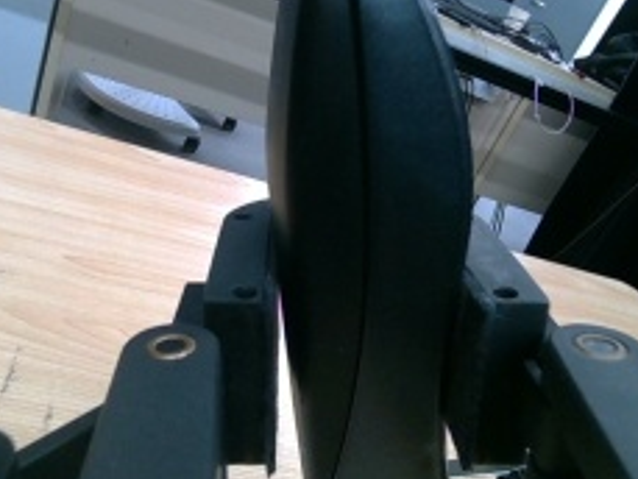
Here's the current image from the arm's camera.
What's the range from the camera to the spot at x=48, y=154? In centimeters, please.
43.6

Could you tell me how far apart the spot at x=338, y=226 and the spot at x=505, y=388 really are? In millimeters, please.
30

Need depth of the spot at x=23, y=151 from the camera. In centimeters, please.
42.4

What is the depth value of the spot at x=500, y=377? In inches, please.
3.1

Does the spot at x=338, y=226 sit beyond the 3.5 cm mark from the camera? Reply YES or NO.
YES

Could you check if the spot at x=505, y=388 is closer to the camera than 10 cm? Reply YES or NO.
YES

